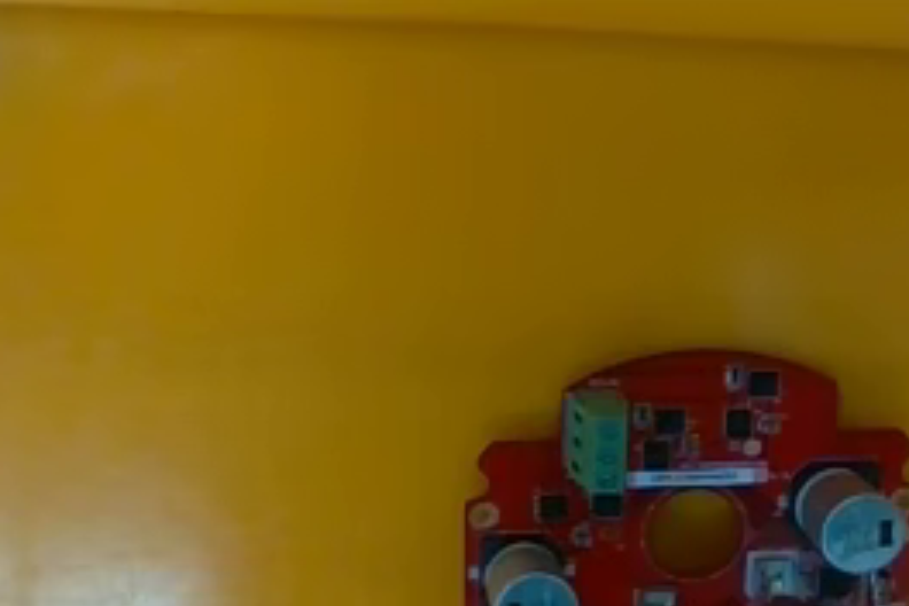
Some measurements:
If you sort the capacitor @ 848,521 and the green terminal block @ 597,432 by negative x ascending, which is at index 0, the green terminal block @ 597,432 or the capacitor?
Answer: The capacitor.
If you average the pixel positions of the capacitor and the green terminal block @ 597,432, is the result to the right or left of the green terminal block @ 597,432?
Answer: Right.
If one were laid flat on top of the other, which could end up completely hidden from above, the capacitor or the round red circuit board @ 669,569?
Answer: The capacitor.
